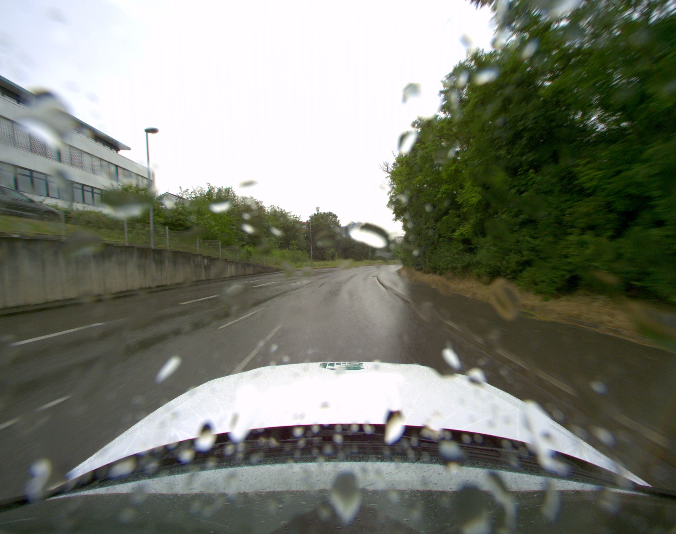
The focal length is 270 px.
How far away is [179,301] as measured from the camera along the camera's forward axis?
51.1 ft

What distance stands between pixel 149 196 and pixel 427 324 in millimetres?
14830

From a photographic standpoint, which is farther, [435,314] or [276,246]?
[276,246]

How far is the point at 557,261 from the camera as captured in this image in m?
6.97

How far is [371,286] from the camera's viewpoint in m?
15.8

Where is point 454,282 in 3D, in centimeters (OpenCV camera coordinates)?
(542, 69, 1261)

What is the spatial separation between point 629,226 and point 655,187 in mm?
859

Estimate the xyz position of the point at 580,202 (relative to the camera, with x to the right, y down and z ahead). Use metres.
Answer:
(6.38, -1.68, 7.07)

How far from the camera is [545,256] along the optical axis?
312 inches

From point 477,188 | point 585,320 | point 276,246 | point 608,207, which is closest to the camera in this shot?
point 585,320

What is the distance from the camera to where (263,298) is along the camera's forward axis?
1080 centimetres

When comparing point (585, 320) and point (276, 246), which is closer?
point (585, 320)

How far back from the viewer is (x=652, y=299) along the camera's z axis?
199 inches

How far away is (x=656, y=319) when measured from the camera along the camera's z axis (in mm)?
4491

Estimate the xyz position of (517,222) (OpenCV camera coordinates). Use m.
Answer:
(5.44, -1.33, 8.16)

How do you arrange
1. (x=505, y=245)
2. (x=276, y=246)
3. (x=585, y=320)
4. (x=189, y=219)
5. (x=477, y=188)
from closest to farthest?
(x=585, y=320)
(x=505, y=245)
(x=477, y=188)
(x=189, y=219)
(x=276, y=246)

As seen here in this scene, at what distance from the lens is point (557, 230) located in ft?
23.5

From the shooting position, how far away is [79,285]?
1011 cm

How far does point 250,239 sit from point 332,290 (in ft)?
72.1

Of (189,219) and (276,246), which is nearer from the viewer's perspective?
(189,219)

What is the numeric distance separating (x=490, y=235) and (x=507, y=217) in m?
1.35

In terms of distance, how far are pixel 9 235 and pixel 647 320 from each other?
1607 centimetres

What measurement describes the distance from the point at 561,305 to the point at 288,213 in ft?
175
